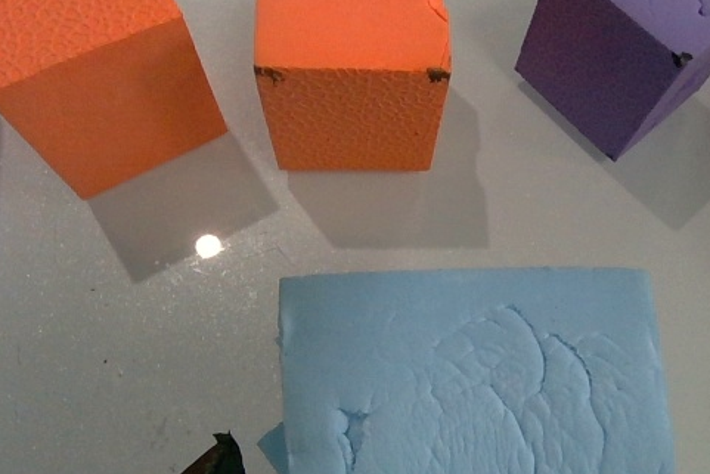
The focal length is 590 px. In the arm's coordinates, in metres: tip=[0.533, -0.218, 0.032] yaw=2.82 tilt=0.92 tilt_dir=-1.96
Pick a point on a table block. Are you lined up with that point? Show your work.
Table block: at (352, 25)
Going straight down, the gripper lands at: (464, 431)
Error right in the image ≈ -0.026 m
Error up in the image ≈ 0.127 m
Image right, in the arm's axes = (cos(yaw), sin(yaw)) = (cos(2.82), sin(2.82)) = (-0.949, 0.316)
Image up, in the arm's axes = (-sin(yaw), cos(yaw)) = (-0.316, -0.949)
Move = error right · image right + error up · image up = -0.026 · (-0.949, 0.316) + 0.127 · (-0.316, -0.949) = (-0.015, -0.129) m
New position = tip + move = (0.533, -0.218) + (-0.015, -0.129) = (0.518, -0.347) m
Distance to move = √((-0.015)² + (-0.129)²) = 0.130 m
Lined up (within 0.02 m)? 0.130 ≥ 0.02, so no
